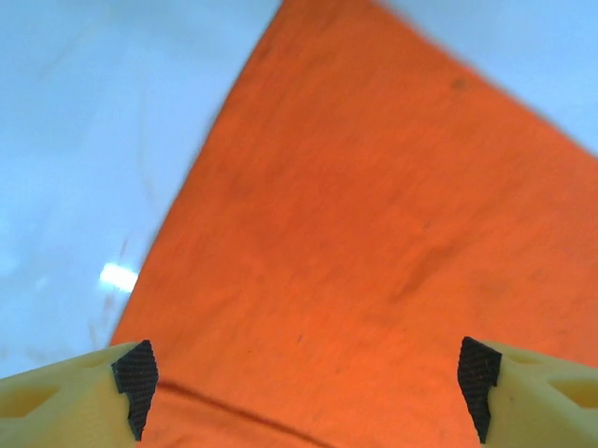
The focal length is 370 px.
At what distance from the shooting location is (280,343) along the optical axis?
0.240 meters

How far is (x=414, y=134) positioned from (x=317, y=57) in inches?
2.83

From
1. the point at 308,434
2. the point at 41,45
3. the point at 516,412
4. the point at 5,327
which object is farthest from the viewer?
the point at 308,434

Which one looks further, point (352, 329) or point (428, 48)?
point (352, 329)

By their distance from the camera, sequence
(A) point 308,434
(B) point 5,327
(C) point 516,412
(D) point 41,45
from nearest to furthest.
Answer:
(C) point 516,412, (D) point 41,45, (B) point 5,327, (A) point 308,434

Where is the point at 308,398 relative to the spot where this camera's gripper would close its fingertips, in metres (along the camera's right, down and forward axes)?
(0.005, 0.087, 0.161)

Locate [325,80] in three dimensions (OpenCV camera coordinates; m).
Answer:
(0.014, -0.079, 0.203)

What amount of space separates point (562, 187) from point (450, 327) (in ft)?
0.389

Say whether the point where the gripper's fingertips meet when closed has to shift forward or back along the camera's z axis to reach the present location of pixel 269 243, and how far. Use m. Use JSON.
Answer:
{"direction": "forward", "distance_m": 0.129}

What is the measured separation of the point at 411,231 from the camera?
0.233 metres

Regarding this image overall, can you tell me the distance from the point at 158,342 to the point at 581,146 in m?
0.296

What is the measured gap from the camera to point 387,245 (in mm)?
233

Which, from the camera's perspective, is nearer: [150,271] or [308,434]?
[150,271]

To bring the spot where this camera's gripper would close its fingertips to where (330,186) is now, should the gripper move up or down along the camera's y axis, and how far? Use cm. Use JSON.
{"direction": "up", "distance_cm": 5.7}

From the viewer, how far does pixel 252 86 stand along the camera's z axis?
0.198 m

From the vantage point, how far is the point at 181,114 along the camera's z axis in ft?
0.650

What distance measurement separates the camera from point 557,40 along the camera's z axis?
21.3cm

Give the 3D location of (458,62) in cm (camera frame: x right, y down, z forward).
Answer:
(9.1, -9.3, 21.0)

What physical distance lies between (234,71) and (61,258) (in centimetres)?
14.5

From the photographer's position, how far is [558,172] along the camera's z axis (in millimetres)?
236

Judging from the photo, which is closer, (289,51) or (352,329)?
(289,51)

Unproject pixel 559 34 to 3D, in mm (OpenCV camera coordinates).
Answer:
(151, -110, 212)

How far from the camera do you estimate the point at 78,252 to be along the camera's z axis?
0.689 feet

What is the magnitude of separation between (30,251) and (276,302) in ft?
0.474

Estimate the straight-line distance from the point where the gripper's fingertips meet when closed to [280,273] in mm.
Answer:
135

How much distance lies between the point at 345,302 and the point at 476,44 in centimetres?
17.3

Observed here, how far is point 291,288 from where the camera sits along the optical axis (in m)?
0.231
